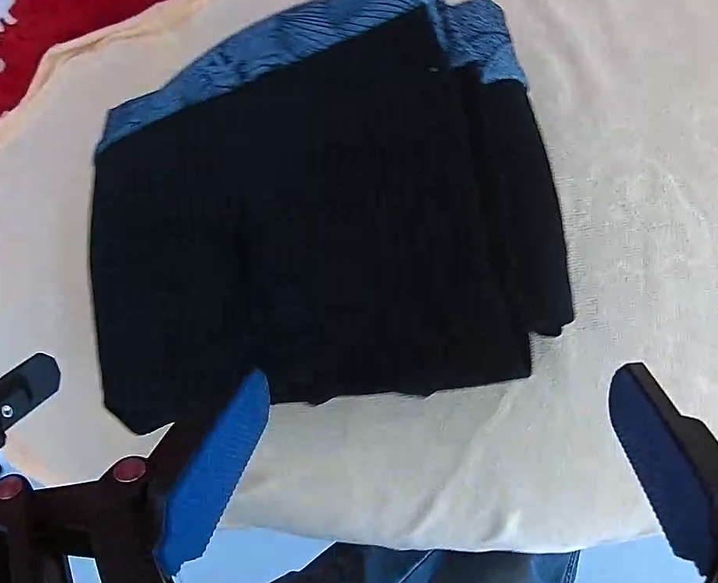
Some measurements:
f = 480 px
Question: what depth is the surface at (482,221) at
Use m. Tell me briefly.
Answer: The z-distance from the camera to the surface at (482,221) is 0.173 meters.

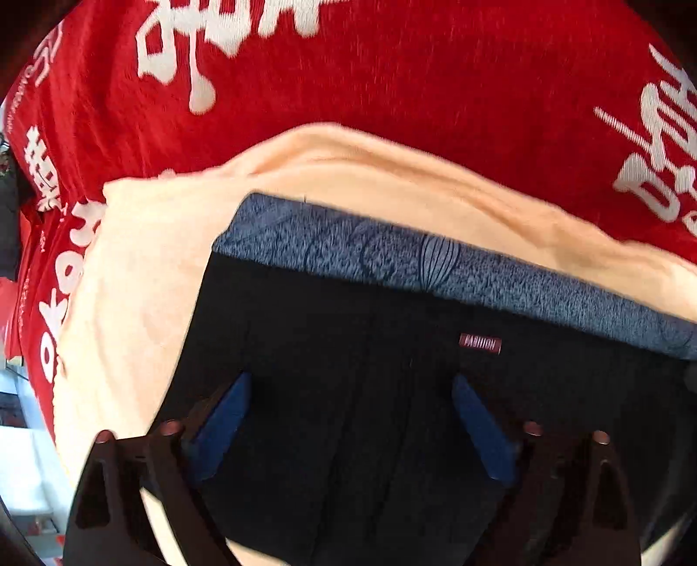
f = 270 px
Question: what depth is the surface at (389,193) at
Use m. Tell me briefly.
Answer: The z-distance from the camera to the surface at (389,193) is 0.153 meters.

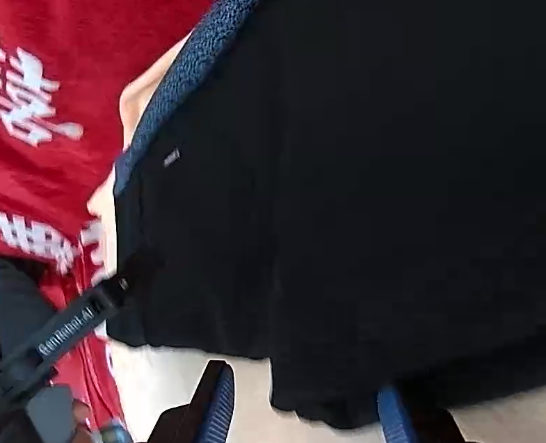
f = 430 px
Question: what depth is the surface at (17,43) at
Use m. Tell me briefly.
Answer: The z-distance from the camera to the surface at (17,43) is 0.346 meters.

